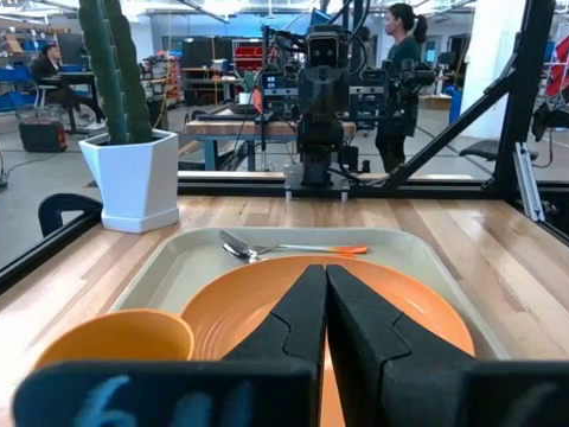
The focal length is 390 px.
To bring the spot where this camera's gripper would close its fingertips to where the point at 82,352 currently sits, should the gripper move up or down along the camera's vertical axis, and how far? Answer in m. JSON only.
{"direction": "down", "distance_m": 0.058}

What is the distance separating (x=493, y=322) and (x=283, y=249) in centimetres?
27.2

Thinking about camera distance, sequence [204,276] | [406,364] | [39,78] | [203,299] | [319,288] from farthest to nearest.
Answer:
[39,78] > [204,276] > [203,299] > [319,288] > [406,364]

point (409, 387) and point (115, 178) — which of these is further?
point (115, 178)

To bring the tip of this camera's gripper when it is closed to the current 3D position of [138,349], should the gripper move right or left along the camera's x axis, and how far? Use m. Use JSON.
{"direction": "left", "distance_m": 0.101}

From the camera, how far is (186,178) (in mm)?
819

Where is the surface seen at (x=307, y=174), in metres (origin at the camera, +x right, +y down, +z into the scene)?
(0.045, -0.075, 0.747)

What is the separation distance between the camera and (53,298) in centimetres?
43.3

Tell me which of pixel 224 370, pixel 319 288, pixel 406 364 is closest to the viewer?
pixel 224 370

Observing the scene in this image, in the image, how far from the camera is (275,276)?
0.421 m

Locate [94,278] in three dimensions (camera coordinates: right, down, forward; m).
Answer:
(-0.234, 0.080, 0.474)

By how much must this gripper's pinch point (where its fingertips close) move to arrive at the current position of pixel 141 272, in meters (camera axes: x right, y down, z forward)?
(-0.176, 0.047, 0.332)

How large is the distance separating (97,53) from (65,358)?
1.522 feet

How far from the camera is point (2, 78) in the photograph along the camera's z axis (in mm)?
4670

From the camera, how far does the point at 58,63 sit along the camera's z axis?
4.914m

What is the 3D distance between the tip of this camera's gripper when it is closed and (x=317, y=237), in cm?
44.4

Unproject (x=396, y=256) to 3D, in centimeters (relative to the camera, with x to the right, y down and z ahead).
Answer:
(15.4, 5.9, 52.3)

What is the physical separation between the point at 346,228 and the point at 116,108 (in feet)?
1.221

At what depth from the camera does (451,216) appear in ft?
2.149

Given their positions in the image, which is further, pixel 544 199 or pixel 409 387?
pixel 544 199

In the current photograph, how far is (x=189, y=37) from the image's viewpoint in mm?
4730

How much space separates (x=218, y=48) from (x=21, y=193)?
8.851 ft

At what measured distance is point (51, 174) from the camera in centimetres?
420.4

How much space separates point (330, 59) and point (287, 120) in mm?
1154

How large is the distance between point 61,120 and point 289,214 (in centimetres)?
563.5

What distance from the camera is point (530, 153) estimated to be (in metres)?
0.695

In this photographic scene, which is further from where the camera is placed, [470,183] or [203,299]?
[470,183]
